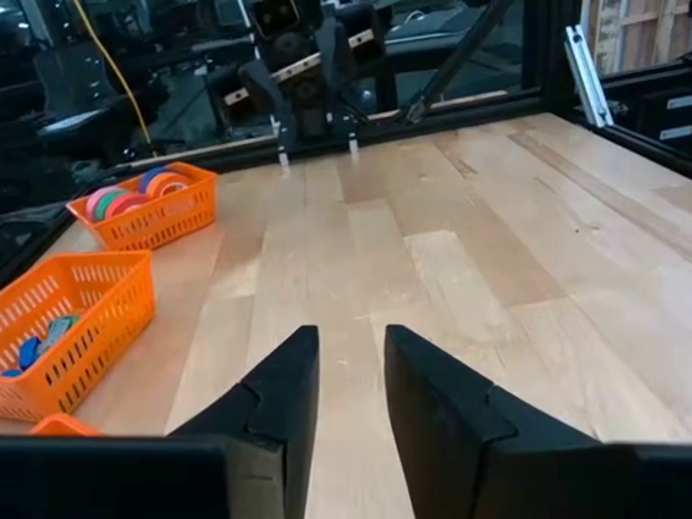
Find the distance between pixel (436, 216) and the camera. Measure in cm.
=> ~49 cm
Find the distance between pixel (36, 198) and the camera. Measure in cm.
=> ~316 cm
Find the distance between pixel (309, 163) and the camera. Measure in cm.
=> ~70 cm
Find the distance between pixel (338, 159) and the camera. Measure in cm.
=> ~69 cm
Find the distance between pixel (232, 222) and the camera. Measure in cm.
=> ~55 cm
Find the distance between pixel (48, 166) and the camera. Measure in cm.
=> ~308 cm
